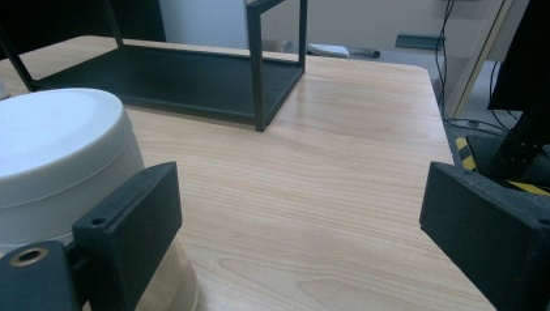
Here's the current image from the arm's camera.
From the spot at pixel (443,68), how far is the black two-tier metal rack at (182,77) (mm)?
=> 1429 mm
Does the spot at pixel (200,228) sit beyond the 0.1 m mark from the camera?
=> Yes
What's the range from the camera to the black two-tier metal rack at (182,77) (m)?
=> 0.497 m
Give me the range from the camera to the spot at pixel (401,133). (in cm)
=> 36.5 cm
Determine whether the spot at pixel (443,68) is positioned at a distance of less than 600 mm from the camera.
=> No
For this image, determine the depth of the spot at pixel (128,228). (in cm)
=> 6.4 cm
